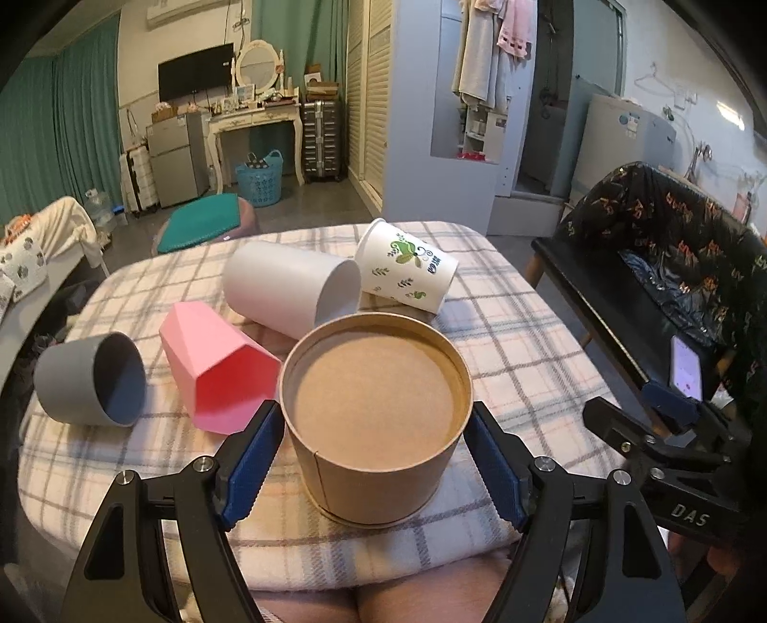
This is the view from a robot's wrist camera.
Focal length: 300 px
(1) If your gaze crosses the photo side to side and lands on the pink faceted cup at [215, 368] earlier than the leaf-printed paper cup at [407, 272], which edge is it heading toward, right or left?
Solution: Right
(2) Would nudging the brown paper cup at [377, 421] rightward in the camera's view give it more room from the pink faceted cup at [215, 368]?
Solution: Yes
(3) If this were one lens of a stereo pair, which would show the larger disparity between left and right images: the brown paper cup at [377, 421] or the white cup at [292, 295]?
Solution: The brown paper cup
